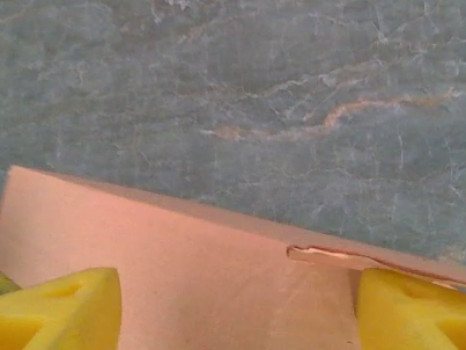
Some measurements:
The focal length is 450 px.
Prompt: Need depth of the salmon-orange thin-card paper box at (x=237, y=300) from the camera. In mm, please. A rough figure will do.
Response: About 96 mm.

